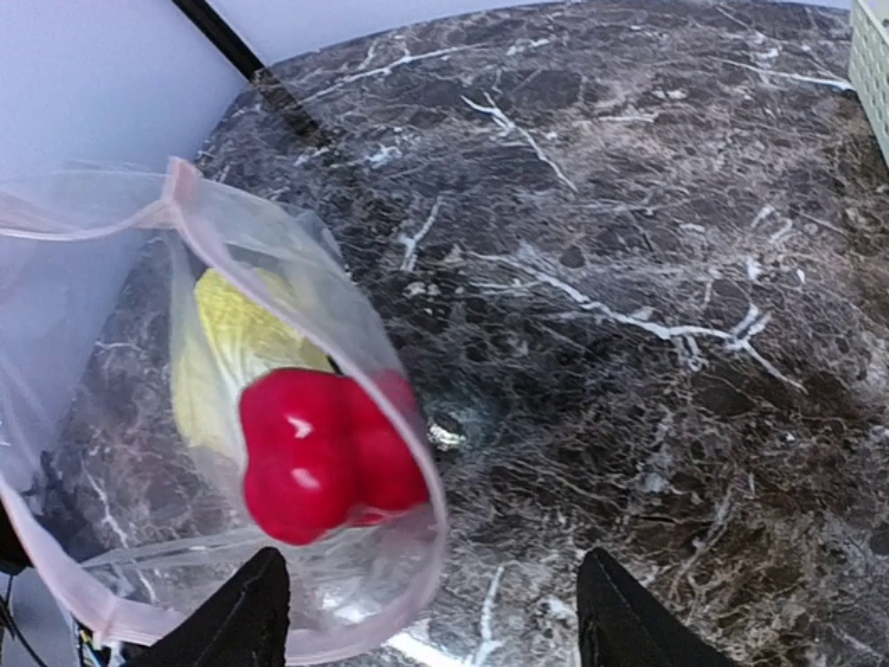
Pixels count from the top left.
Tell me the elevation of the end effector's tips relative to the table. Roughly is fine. 6 inches
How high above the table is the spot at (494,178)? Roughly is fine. 0 inches
